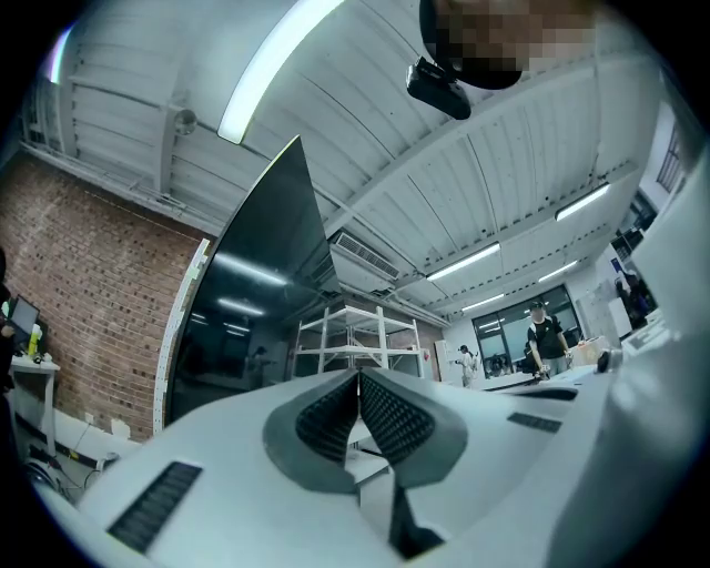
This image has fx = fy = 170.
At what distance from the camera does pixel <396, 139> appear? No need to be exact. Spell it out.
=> One hundred nineteen centimetres
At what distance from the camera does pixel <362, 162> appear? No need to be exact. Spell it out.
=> One hundred thirty-nine centimetres
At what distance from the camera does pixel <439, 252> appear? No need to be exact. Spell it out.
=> Two hundred sixty-three centimetres
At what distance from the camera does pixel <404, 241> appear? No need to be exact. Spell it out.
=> Two hundred forty centimetres
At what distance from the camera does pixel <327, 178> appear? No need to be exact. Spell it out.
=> One hundred fifty-two centimetres
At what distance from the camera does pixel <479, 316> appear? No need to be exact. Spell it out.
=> Five hundred seven centimetres
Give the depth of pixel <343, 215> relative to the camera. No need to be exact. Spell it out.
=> One hundred seventy centimetres
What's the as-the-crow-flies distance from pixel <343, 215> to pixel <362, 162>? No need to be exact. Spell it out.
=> Fifty-seven centimetres
